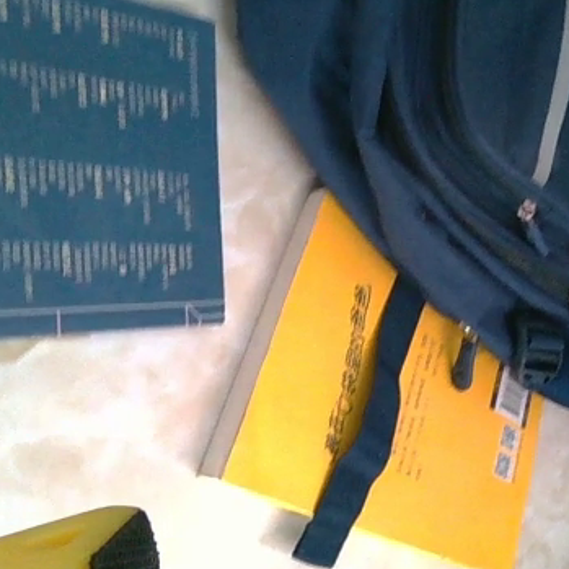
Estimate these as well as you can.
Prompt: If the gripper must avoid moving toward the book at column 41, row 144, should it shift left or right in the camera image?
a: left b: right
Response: b

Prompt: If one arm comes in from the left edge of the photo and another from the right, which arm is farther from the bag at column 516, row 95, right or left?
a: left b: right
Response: a

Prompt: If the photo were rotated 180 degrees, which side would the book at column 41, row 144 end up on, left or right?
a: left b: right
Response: b

